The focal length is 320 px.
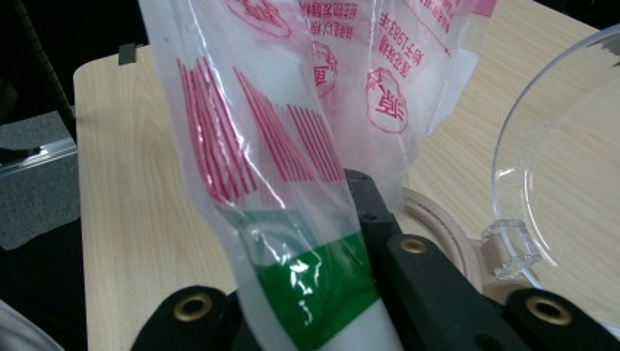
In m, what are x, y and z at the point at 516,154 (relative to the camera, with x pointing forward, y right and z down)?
(0.121, 0.079, -0.008)

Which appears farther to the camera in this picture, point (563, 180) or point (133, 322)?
point (563, 180)

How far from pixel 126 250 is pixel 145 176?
0.07 metres

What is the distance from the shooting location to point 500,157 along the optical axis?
4.84 inches

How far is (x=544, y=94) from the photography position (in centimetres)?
10.7

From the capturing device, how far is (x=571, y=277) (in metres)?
0.21

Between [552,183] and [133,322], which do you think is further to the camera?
[552,183]

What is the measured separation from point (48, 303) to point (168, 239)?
0.563ft

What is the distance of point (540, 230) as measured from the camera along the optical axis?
0.23 m

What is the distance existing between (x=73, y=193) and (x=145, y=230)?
1074 mm

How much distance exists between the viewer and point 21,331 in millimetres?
271

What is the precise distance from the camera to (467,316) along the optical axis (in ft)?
0.17

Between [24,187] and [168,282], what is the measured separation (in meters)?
1.25

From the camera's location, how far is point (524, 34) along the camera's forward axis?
39.0cm

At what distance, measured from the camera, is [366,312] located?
68 millimetres

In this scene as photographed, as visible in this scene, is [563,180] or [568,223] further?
[563,180]

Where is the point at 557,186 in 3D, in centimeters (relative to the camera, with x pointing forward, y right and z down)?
(25.4, 20.0, 0.9)

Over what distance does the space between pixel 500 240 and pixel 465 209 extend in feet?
0.44

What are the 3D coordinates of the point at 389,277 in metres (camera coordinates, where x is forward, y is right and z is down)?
(0.069, 0.018, 0.022)

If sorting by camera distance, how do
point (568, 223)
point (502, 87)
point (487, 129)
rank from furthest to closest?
point (502, 87) → point (487, 129) → point (568, 223)

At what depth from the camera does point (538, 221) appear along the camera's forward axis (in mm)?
236

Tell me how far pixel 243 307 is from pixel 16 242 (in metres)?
1.29

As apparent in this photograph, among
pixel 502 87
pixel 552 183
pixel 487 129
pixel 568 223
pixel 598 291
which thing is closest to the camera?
pixel 598 291
